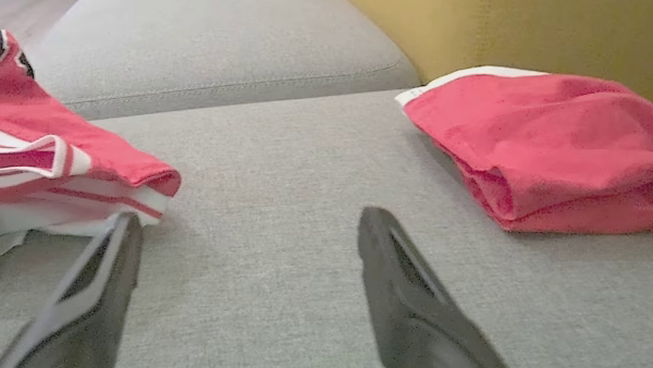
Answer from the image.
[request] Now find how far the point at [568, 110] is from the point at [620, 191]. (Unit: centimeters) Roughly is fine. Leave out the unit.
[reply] 7
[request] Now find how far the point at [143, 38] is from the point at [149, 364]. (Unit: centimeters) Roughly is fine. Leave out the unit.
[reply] 58
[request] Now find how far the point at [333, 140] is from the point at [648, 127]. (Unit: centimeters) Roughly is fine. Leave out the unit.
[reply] 19
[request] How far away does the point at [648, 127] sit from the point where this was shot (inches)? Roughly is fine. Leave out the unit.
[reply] 14
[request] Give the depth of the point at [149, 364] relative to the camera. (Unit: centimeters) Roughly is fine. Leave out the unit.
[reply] 21
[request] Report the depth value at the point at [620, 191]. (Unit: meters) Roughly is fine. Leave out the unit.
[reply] 0.29
